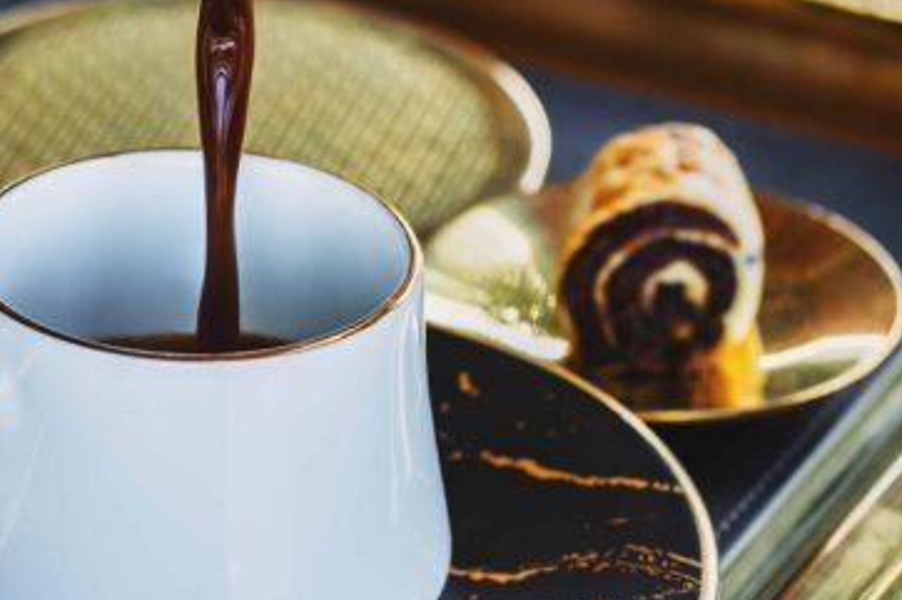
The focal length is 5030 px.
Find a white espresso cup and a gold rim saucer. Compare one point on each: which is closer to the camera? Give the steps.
White espresso cup: pixel (170, 441), depth ≈ 58.3 cm
Gold rim saucer: pixel (793, 322), depth ≈ 69.9 cm
Depths: 58.3 < 69.9
Answer: white espresso cup
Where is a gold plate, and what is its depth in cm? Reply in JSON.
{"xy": [292, 110], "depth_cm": 75.2}
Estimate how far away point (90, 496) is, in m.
0.59
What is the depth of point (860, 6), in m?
0.78
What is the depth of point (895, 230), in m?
0.73
